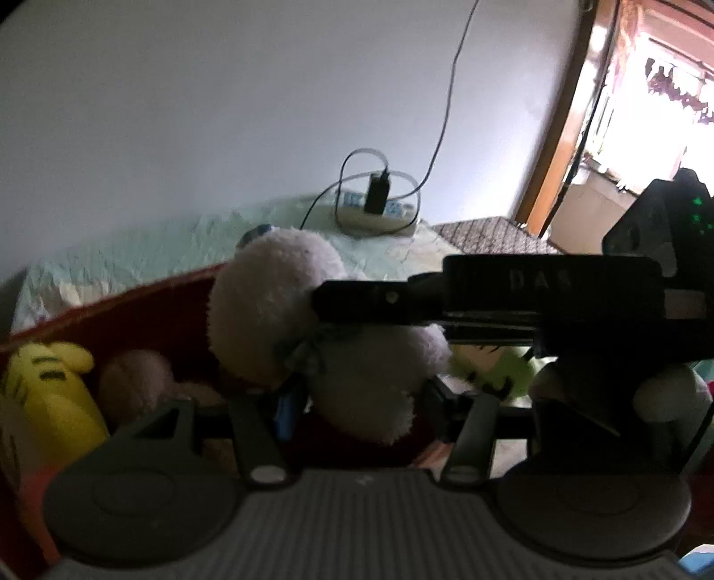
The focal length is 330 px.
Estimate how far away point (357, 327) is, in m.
0.130
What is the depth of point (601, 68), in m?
1.023
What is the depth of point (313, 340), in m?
0.131
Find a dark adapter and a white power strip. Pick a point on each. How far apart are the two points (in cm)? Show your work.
Dark adapter: pixel (378, 192), depth: about 55.3 cm
White power strip: pixel (400, 212), depth: about 61.1 cm
Offset in the image plane: about 4.8 cm
Depth offset = 61.1 - 55.3 = 5.8 cm
Total distance = sqrt(offset in the image plane^2 + depth offset^2) = sqrt(4.8^2 + 5.8^2) = 7.5 cm
